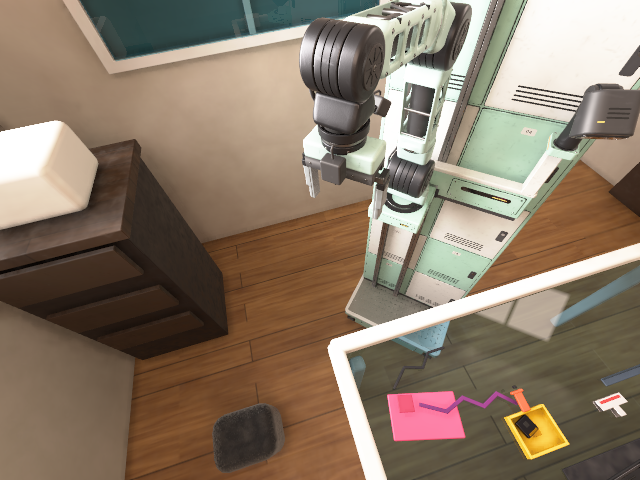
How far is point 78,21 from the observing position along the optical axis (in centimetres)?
110.5

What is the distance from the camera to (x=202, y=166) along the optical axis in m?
1.784

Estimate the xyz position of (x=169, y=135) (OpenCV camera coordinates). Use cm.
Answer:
(-82.3, -57.2, 157.8)

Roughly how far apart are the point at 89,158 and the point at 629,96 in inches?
60.02

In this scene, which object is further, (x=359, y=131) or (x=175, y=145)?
(x=175, y=145)

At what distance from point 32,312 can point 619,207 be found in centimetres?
372.6

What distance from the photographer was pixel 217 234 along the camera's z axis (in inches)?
90.50

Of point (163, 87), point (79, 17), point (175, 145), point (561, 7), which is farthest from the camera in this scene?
point (175, 145)

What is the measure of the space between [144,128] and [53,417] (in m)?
1.371

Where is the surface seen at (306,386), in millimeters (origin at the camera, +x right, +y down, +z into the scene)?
(-79, 852, 1678)

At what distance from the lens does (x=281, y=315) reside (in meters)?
1.937

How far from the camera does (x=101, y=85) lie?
1.314 metres

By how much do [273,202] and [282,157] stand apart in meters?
0.408

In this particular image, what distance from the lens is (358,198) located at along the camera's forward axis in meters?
2.436

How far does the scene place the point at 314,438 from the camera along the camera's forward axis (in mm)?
1532

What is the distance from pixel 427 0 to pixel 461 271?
115.8cm

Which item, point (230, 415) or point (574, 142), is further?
point (230, 415)

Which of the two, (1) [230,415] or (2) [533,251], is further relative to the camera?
(2) [533,251]

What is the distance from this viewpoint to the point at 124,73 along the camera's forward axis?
130.3 cm

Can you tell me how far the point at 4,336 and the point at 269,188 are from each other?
58.38 inches

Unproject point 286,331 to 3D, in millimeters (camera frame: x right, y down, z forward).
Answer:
(-217, 594, 1872)

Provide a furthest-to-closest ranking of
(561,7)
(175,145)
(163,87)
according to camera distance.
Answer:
(175,145), (163,87), (561,7)

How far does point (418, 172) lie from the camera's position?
0.806 meters
